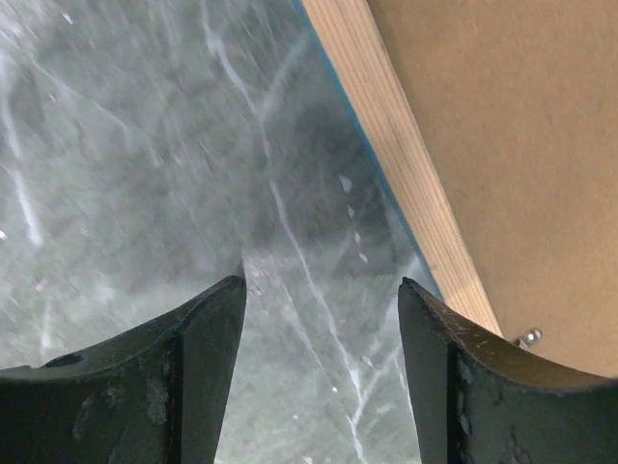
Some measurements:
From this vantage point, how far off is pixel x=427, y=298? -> 115 mm.
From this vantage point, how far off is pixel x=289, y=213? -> 143 mm.
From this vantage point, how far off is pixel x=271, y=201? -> 141 mm.
